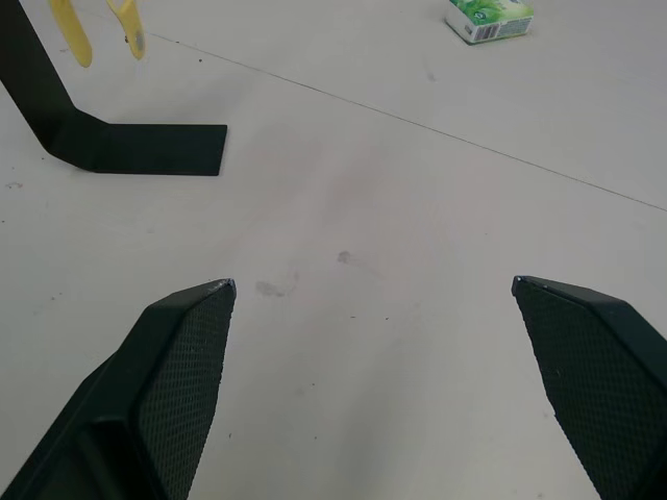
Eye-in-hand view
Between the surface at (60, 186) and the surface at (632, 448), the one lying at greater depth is the surface at (60, 186).
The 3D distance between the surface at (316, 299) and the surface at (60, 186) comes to 0.206 m.
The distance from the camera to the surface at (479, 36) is 0.425 m.
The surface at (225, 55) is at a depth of 0.397 m.
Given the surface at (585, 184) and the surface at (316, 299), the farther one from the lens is the surface at (585, 184).
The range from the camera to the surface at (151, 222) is 0.279 m.
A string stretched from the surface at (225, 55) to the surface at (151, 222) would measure 0.208 m.
